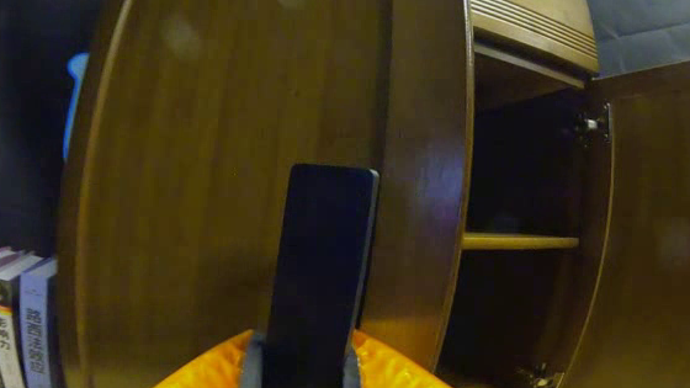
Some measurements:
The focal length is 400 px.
Operator: From the camera, how far is point (x=202, y=174)?
Robot: 0.194 m
Operator: From the camera, how far is point (x=80, y=290)?
Robot: 0.243 m
Operator: From the camera, how far is point (x=594, y=212)?
Robot: 0.413 m
Operator: From the camera, how far is point (x=198, y=317)?
Robot: 0.187 m
Operator: From the camera, how far is point (x=457, y=126)?
Robot: 0.137 m
Operator: From the camera, how far is point (x=436, y=52)?
Robot: 0.142 m
Operator: Give the depth of point (x=184, y=308) relative to the camera.
Robot: 0.193 m
Operator: How far apart are point (x=457, y=126) and point (x=80, y=290) in real space, point to point?
Robot: 0.284 m
